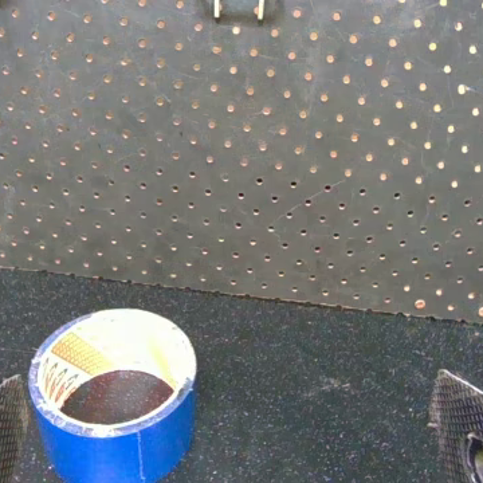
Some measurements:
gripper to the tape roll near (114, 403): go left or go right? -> To grasp the tape roll near (114, 403), the jaws have to slide left.
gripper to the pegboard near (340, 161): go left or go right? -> To grasp the pegboard near (340, 161), the jaws have to slide right.
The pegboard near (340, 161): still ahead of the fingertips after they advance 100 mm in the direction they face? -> yes
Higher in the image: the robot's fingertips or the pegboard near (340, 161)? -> The pegboard near (340, 161) is higher in the image.
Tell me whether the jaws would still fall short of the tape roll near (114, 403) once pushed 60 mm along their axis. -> yes
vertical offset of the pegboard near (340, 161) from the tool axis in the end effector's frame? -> In the gripper's own frame, the vertical correction needed to align with the pegboard near (340, 161) is 24 mm down.
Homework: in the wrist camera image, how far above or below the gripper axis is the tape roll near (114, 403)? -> To line the gripper up with the tape roll near (114, 403) in its own frame, it must move 145 mm down.
